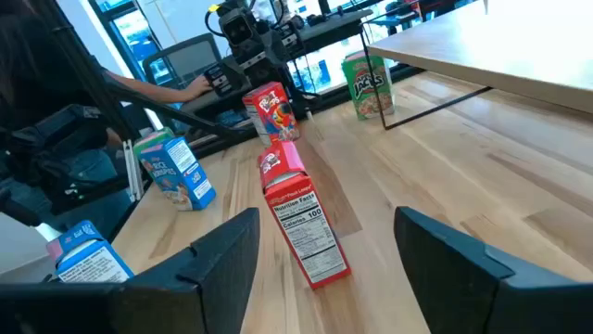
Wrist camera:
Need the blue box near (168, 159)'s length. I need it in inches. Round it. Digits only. 5
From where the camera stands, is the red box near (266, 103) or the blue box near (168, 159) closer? blue box
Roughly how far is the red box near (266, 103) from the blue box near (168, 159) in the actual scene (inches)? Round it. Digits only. 8
